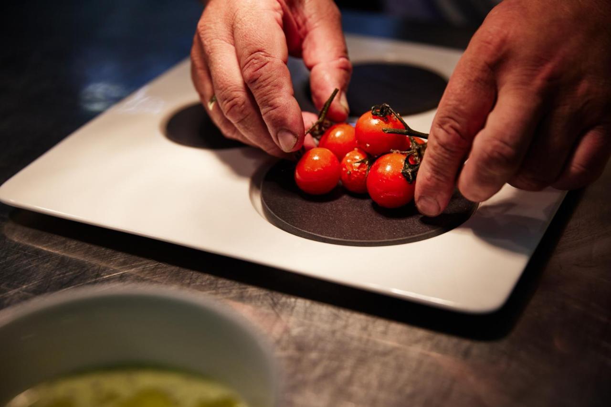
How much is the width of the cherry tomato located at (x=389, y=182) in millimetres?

approximately 25 millimetres

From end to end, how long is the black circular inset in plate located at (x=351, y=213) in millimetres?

approximately 96 millimetres

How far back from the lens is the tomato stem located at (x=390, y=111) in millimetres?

approximately 404 millimetres

